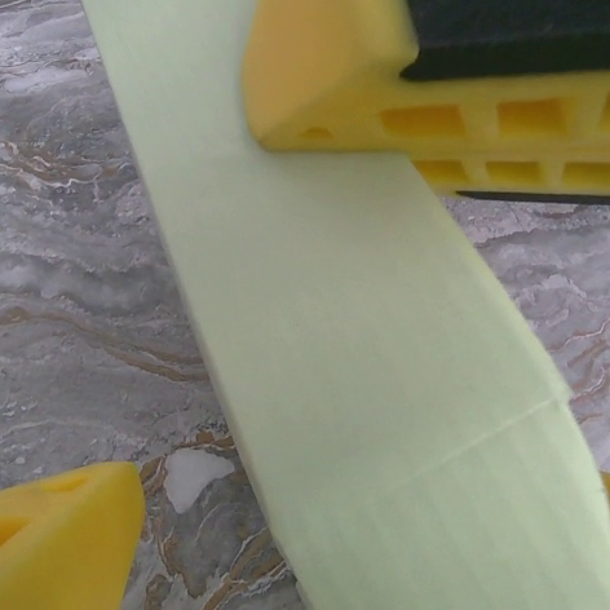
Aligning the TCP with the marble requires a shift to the left.
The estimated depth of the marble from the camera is 177 millimeters.
